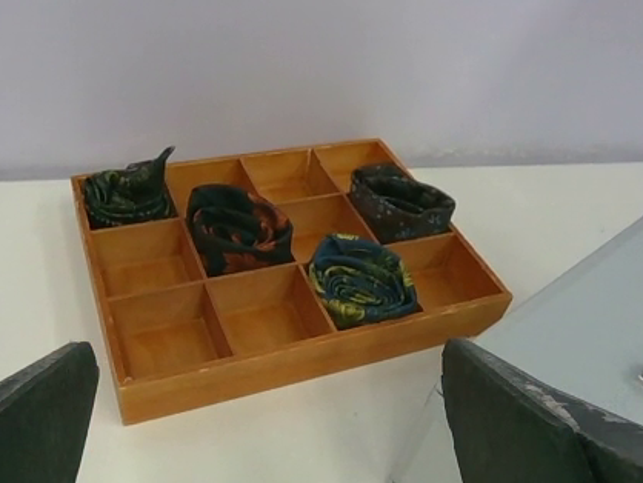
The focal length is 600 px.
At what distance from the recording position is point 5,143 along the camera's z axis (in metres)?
0.61

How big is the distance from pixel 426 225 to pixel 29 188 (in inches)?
16.31

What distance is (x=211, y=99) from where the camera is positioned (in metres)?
0.64

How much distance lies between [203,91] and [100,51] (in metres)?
0.11

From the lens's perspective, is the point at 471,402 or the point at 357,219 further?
the point at 357,219

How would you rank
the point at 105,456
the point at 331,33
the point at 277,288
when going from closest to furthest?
the point at 105,456 → the point at 277,288 → the point at 331,33

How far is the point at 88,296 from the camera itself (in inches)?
20.62

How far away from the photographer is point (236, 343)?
1.657 ft

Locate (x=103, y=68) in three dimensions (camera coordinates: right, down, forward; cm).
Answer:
(-21.5, -17.1, 58.6)

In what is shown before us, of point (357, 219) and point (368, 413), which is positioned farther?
point (357, 219)

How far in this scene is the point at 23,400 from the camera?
0.331 ft

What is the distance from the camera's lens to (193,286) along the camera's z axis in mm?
493

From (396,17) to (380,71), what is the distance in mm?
59

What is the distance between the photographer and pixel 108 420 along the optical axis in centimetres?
43.5

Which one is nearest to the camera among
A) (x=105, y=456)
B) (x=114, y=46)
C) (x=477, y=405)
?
(x=477, y=405)

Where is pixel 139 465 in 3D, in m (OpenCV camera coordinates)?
(-0.131, 0.161, 0.414)

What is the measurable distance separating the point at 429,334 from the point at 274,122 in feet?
0.98

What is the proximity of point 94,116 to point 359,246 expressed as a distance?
312 millimetres

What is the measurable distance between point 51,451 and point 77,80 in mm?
548

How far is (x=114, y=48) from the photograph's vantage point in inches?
22.63

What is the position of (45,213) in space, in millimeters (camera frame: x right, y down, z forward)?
(-283, -29, 596)

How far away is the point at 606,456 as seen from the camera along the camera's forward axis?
0.08 meters

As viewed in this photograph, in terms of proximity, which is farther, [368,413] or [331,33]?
[331,33]
